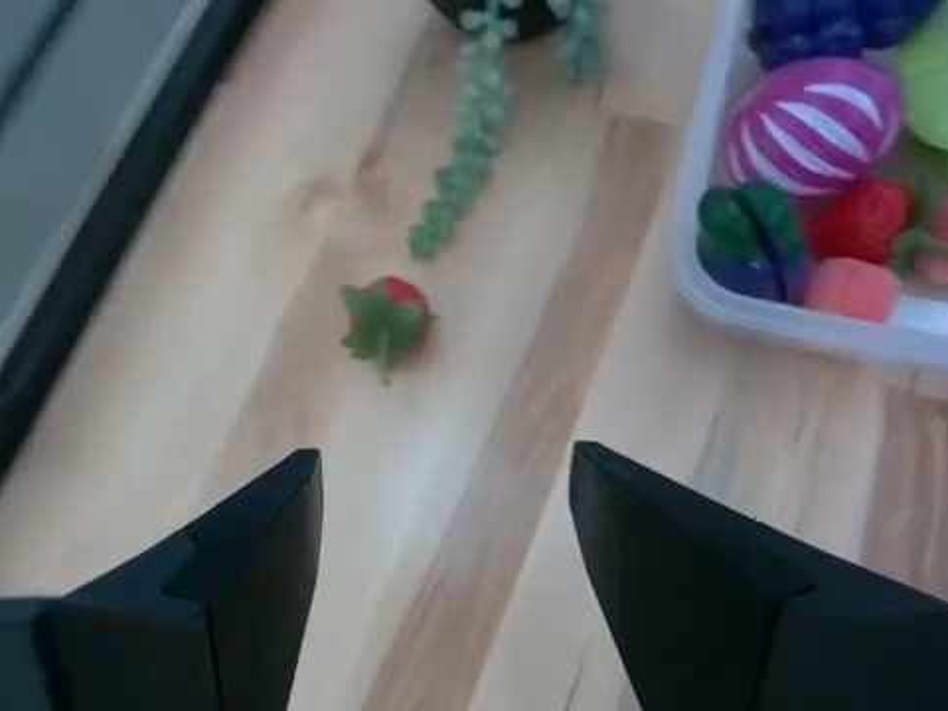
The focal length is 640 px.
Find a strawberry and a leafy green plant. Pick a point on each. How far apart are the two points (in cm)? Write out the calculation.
Strawberry: at (388, 307), depth ≈ 23.7 cm
Leafy green plant: at (463, 174), depth ≈ 27.5 cm
Gap in the image plane ≈ 6.9 cm
Depth gap = 27.5 - 23.7 = 3.8 cm
Total distance = sqrt(gap in the image plane^2 + depth gap^2) = sqrt(6.9^2 + 3.8^2) = 7.9 cm
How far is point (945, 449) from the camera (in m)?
0.207
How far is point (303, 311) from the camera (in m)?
0.282
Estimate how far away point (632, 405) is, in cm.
23.6
